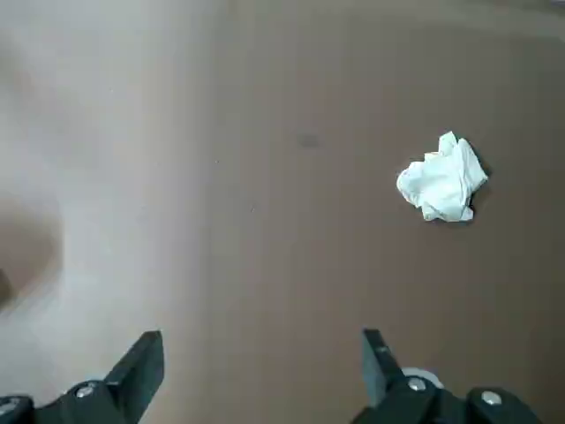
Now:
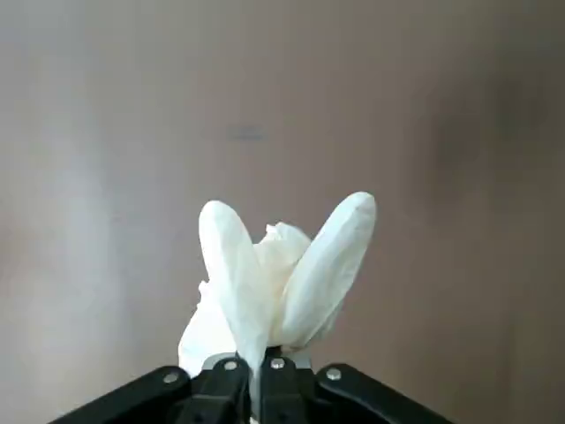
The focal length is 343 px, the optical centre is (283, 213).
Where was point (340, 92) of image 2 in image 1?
[372, 121]
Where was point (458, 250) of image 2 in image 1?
[441, 233]
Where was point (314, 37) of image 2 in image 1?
[359, 86]
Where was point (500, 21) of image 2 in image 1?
[469, 91]
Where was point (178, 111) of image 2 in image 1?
[266, 122]
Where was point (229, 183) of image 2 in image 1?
[293, 173]
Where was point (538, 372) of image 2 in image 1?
[492, 328]
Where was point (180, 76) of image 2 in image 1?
[270, 100]
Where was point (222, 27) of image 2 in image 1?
[302, 73]
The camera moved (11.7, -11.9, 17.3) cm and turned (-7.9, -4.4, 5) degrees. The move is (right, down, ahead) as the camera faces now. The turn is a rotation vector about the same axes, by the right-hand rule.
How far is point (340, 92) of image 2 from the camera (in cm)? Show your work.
In image 1: (372, 121)
Lens distortion: small
With the camera's turn undone = (372, 121) rotated by (7.9, 4.4, -5) degrees = (395, 56)
Parallax in x = 395 - 340 = 55 px
Pixels from centre = 395 - 283 = 112 px
Depth = (focal length * move right - pixels from centre * move ahead) / parallax = (343 * 11.7 - 112 * 17.3) / 55 = (4013.1 - 1937.6) / 55 = 2075.5 / 55 = 37.7 cm
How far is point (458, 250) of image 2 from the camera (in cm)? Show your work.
In image 1: (441, 233)
Lens distortion: small
With the camera's turn undone = (441, 233) rotated by (7.9, 4.4, -5) degrees = (474, 170)
Parallax in y = 170 - 250 = -80 px
Pixels from centre = 170 - 213 = -43 px
Depth = (focal length * move down - pixels from centre * move ahead) / parallax = (343 * (-11.9) - (-43) * 17.3) / (-80) = (-4081.7 - (-743.9)) / (-80) = -3337.8 / (-80) = 41.7 cm
